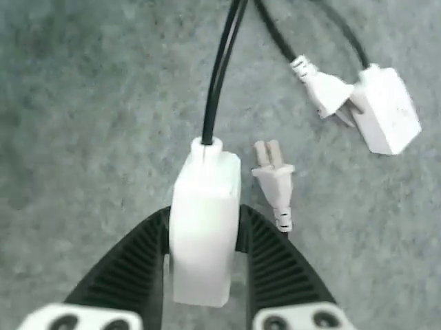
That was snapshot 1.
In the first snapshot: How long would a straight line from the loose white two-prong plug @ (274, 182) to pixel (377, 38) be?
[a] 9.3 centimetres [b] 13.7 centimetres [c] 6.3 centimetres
b
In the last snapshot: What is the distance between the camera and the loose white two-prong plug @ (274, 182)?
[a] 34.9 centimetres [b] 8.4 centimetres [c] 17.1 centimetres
c
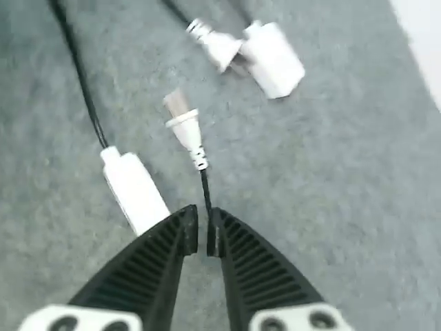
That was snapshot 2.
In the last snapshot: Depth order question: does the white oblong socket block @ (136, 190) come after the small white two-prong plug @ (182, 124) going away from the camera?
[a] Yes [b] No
b
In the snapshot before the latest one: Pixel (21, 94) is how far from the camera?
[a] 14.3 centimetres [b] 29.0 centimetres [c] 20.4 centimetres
a
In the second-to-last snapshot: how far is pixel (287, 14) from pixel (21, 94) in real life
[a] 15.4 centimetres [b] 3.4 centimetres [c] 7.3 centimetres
a
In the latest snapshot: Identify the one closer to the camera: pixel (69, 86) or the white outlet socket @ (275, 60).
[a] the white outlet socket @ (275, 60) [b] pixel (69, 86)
b
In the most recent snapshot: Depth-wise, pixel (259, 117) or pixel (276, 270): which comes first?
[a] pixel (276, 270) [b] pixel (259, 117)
a
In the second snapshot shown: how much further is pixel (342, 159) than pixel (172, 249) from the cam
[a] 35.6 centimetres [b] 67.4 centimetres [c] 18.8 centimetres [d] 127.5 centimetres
c
